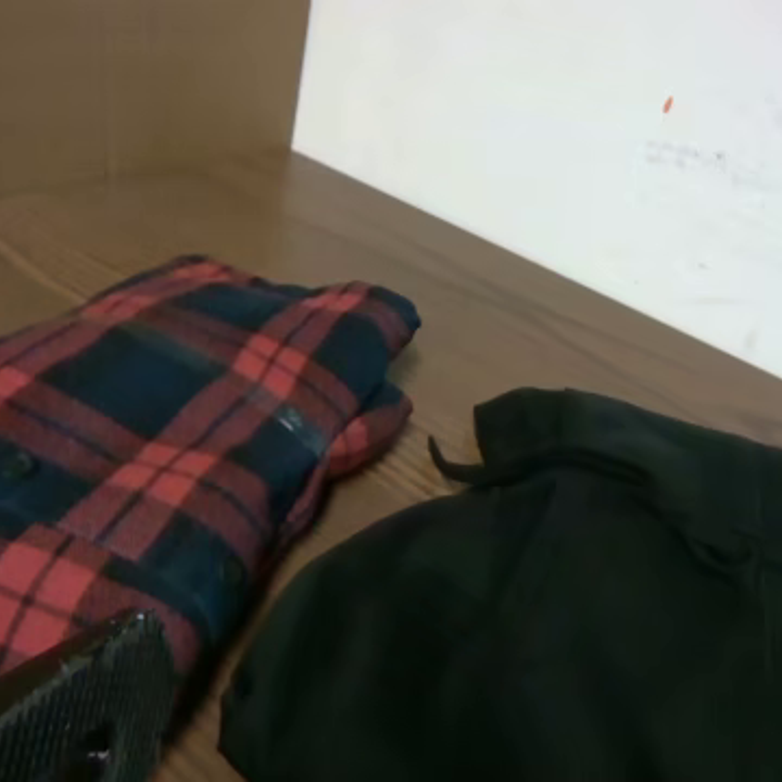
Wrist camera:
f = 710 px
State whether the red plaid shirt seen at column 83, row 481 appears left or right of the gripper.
Left
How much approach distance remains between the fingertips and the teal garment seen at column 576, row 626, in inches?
Approximately 4.6 in
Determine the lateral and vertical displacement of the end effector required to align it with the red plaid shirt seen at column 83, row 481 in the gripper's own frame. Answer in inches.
Left by 5.4 in and down by 2.3 in
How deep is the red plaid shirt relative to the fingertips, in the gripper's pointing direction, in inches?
Approximately 5.1 in
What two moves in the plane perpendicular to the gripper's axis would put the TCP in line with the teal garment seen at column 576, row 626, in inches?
Right by 1.2 in and down by 4.4 in
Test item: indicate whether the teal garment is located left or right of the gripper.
Right
